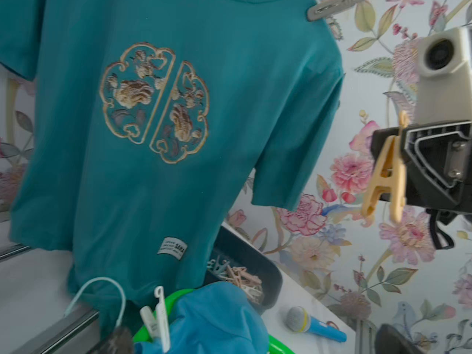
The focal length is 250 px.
If a push sent the yellow clothespin at pixel (387, 181) sliding toward the white clothespin at pixel (161, 311), which direction would it head from the camera's viewpoint, left or right?
left
Viewing this photo on a small screen that starts at the top and scrolls down, which of the yellow clothespin at pixel (387, 181) or the white clothespin at pixel (161, 311) comes into view last?
the white clothespin
Would moving the yellow clothespin at pixel (387, 181) a bit to the left, as the camera sees it, bring it sideways closer to the white clothespin at pixel (161, 311)?
yes
